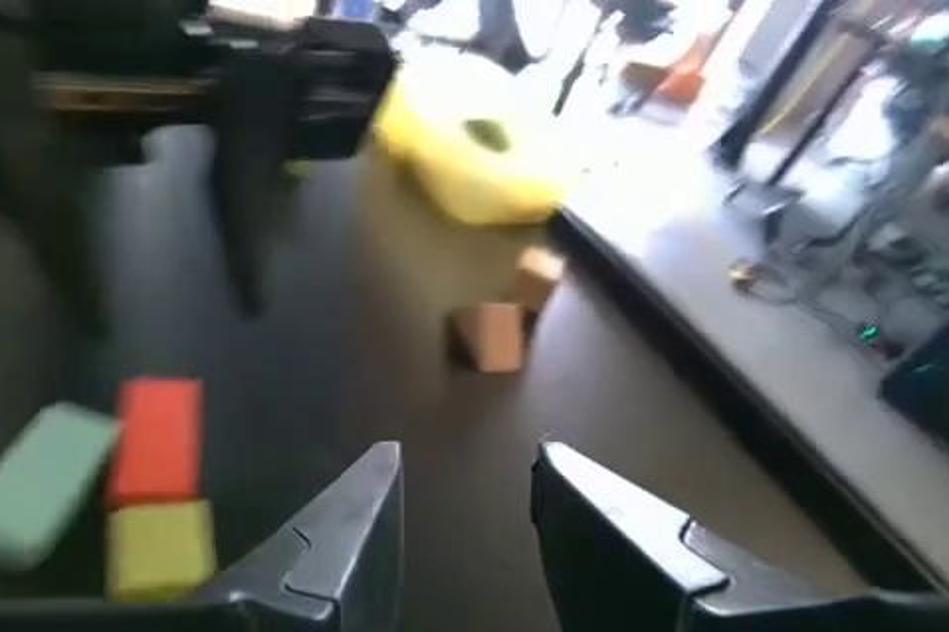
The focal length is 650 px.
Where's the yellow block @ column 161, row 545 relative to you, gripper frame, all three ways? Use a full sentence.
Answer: The displacement from the fingertips to the yellow block @ column 161, row 545 in the end-effector frame is 0.099 m left, 0.083 m down and 0.089 m forward.
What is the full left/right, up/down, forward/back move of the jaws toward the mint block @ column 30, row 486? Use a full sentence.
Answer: My fingers reach the mint block @ column 30, row 486 once I move 0.153 m left, 0.072 m down and 0.109 m forward.
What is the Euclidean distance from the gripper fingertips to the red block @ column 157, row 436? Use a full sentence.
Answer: The Euclidean distance from the gripper fingertips to the red block @ column 157, row 436 is 0.199 m.
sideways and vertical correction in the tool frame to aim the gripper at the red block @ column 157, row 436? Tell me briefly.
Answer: Move 0.119 m left and 0.070 m down.
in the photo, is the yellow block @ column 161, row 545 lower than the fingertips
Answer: Yes.
